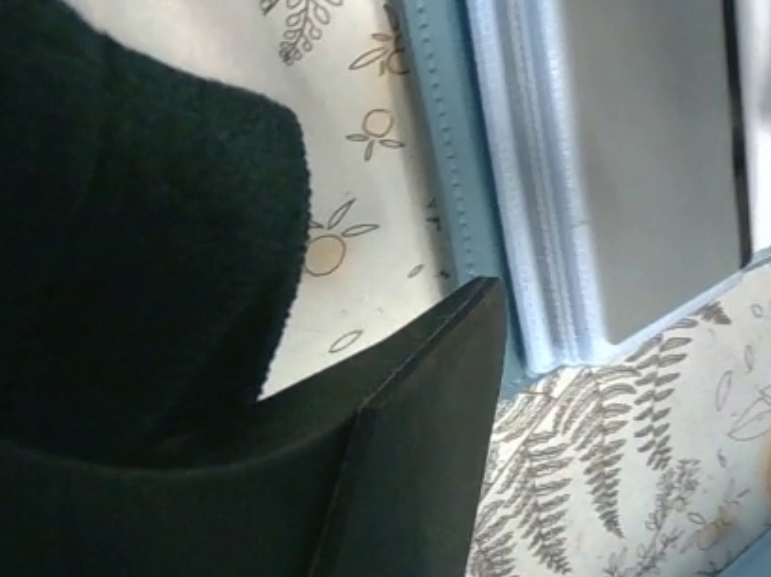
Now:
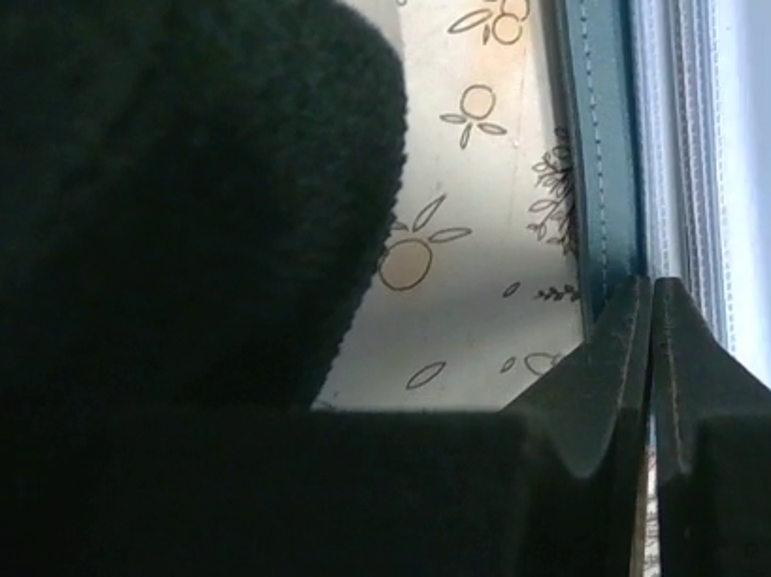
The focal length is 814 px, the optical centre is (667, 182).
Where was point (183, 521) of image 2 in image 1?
on the gripper
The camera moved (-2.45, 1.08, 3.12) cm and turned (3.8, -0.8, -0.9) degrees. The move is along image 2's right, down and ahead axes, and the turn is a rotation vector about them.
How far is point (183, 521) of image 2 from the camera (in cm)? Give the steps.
Match in image 1: it moves with the camera, so can't triangulate
Depth ≈ 3.1 cm
